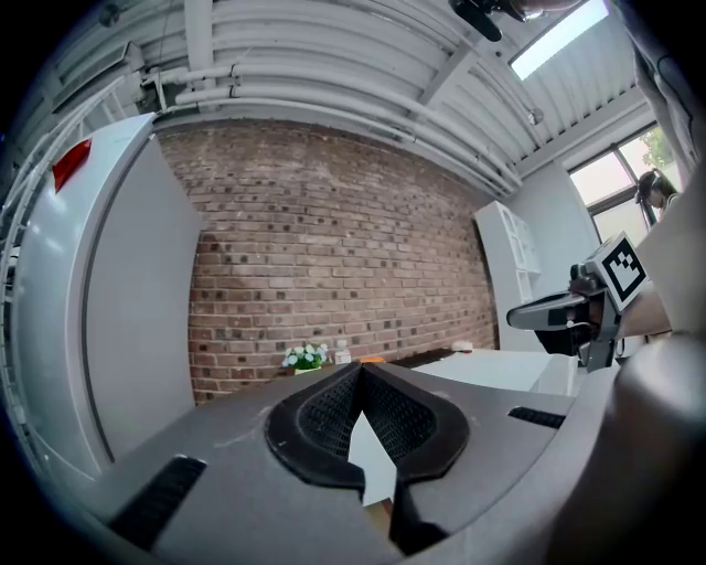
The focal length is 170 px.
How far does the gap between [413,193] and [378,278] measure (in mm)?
827

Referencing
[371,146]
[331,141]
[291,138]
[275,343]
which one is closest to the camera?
[275,343]

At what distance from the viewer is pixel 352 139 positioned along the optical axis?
1151 millimetres

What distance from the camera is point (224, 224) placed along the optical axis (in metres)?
0.696

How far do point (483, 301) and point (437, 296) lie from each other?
24.63 inches

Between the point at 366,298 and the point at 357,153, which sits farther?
the point at 357,153

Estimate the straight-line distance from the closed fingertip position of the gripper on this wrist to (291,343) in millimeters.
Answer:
719

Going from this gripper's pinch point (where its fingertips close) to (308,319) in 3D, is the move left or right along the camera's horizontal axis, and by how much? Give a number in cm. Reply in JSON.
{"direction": "left", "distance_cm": 24.7}

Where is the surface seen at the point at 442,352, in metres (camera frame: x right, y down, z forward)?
(0.512, 0.434, 0.911)

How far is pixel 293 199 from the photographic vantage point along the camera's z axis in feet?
2.823

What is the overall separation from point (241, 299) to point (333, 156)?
3.647ft

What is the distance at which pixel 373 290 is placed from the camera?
91.7cm

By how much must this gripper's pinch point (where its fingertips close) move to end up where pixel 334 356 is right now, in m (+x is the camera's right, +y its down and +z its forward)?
(-0.123, 0.309, 0.646)

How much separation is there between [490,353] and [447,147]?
1.925m

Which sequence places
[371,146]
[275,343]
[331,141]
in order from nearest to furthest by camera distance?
[275,343] → [331,141] → [371,146]

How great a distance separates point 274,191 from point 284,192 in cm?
5.7

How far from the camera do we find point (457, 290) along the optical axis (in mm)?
1179

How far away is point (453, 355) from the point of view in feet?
2.816

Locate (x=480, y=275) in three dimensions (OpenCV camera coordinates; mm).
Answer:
(1128, -57, 1353)

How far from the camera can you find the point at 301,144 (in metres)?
0.964

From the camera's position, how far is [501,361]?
2.006 feet

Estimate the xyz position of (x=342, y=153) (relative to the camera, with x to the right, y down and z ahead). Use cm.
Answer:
(-12.2, -95.5, 106.9)

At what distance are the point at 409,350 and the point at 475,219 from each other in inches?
59.40

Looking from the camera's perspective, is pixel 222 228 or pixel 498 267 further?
pixel 498 267

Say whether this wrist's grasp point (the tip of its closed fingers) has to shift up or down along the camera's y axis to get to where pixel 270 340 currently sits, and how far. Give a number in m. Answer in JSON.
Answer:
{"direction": "down", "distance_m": 0.214}

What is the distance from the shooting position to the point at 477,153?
1.395 meters
